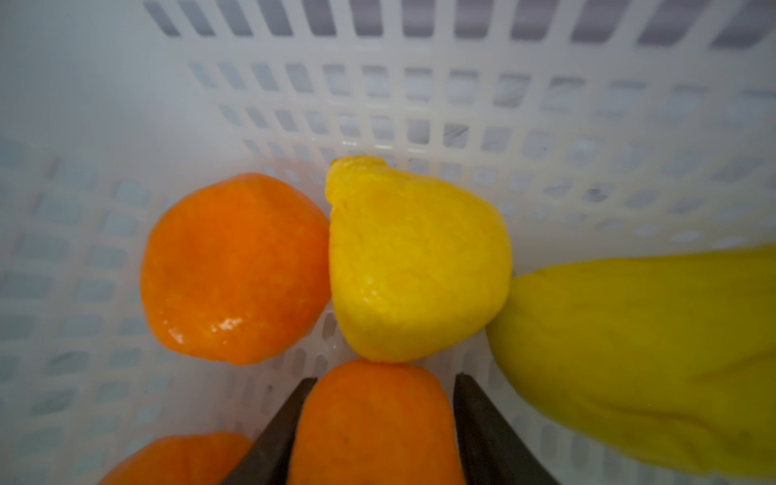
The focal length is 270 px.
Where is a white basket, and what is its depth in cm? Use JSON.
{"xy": [594, 112], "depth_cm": 5.9}
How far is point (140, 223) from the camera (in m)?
0.094
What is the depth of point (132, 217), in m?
0.092
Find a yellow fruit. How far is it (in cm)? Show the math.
Location: (418, 239)
Edge pixels: (329, 261), (510, 252)
Size in the image = √((510 − 329)² + (261 − 252)²) = 181 px
Actual size ≈ 4.7 cm
Distance = focal length × actual size ÷ size in the image = 270 × 4.7 ÷ 181 = 7.0 cm
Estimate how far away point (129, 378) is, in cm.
9.6
